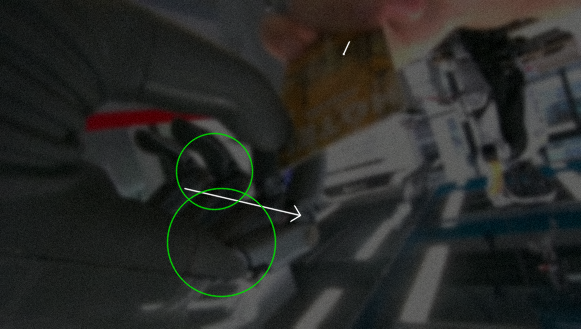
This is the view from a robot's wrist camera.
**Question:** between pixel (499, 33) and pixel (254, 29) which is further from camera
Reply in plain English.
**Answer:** I'd go with pixel (499, 33).

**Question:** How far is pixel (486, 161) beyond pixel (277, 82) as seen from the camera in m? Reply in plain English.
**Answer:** About 0.24 m further away.

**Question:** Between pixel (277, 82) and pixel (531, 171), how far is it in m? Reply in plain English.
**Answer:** Estimated: 1.52 m.

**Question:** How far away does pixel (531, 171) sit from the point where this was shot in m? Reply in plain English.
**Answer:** About 1.71 m.

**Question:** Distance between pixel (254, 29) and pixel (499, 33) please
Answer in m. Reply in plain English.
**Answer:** I get 1.31 m.

